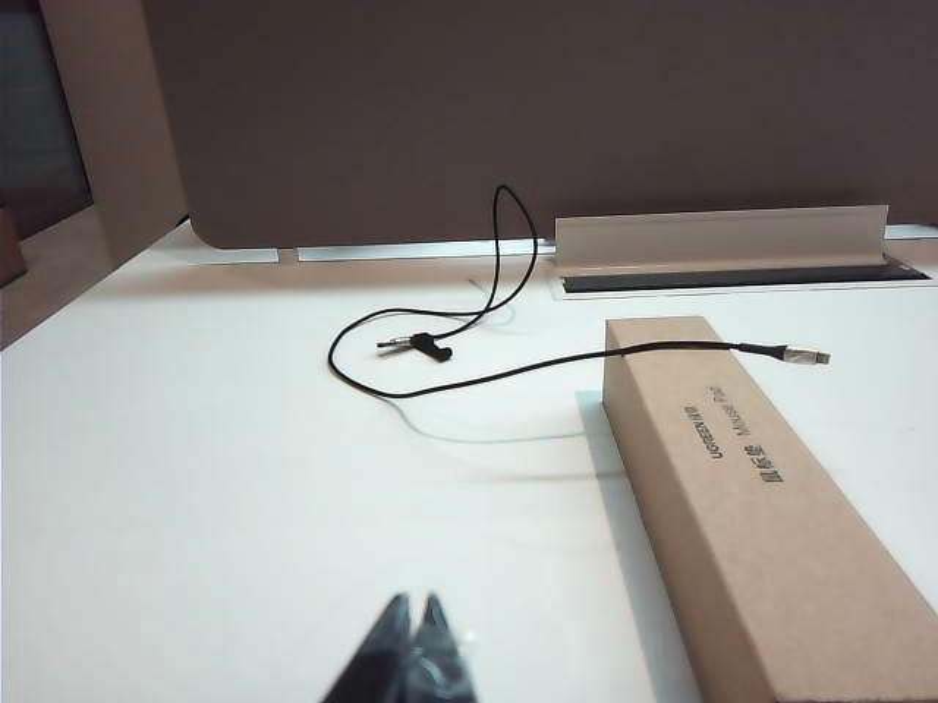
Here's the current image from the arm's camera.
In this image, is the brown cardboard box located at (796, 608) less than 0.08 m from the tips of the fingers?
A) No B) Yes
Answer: A) No
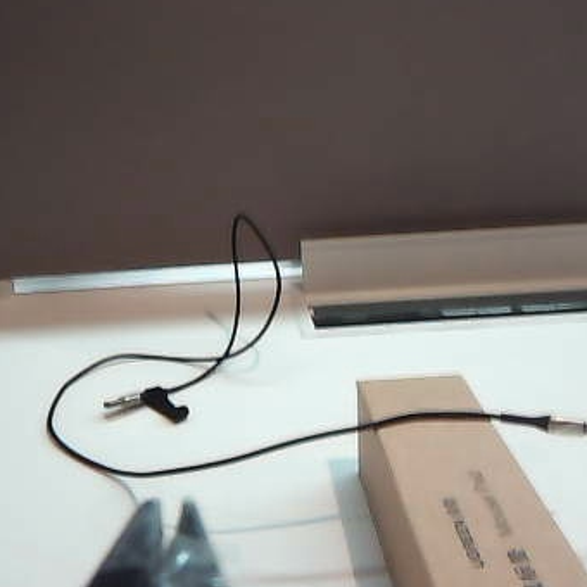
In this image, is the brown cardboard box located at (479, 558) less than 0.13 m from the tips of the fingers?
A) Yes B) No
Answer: B) No
